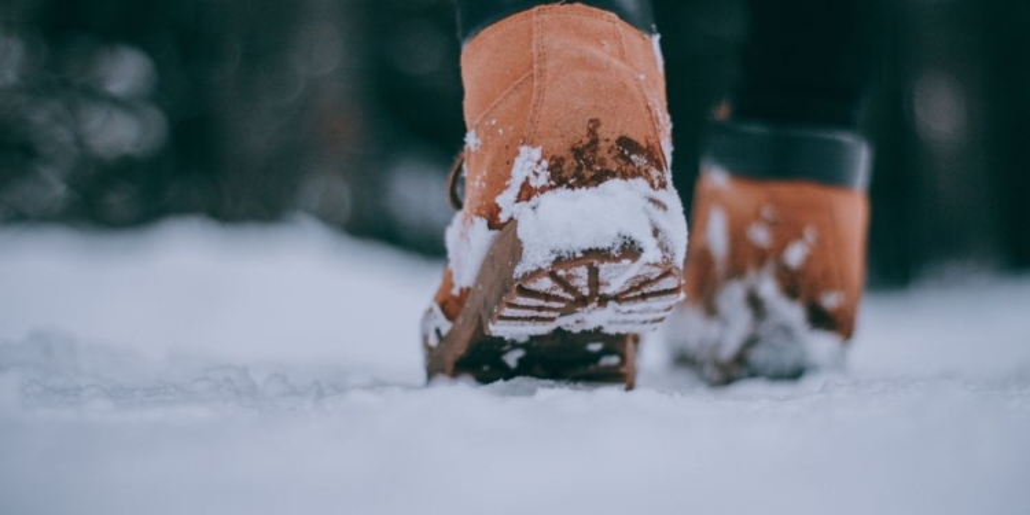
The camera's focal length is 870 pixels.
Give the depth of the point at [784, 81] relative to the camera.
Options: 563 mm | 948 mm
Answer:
563 mm
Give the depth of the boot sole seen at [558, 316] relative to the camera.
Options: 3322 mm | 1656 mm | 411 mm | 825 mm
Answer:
411 mm
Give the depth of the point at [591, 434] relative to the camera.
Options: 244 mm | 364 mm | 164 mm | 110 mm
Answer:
364 mm
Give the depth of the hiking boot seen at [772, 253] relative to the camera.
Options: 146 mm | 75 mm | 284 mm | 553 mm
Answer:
553 mm
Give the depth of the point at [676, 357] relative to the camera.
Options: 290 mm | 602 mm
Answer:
602 mm
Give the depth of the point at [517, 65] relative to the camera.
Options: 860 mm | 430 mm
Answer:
430 mm
